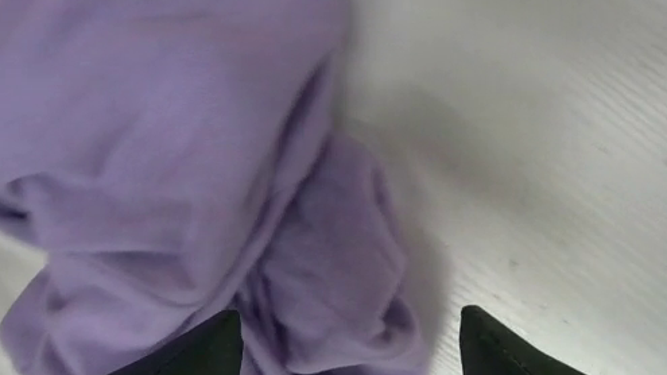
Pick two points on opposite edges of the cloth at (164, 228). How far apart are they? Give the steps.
Physical size ≈ 13.5 cm
Endpoints: (0, 228), (394, 228)
Size in pixels = 394 - 0 = 394 px
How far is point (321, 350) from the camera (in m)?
0.192
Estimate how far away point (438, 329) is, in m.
0.225
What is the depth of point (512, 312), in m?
0.213
